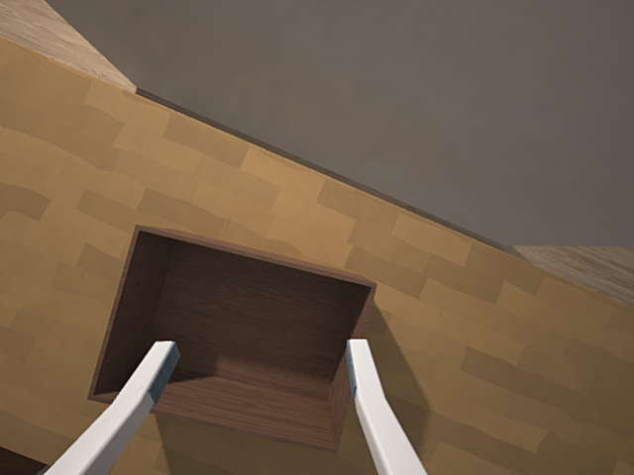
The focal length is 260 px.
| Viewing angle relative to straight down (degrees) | 3 |
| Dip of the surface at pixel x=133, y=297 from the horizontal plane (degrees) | 90 |
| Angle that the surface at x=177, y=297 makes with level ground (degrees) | 0 |
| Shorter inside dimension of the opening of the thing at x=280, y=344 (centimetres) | 20.2 |
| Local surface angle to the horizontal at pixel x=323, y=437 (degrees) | 90 |
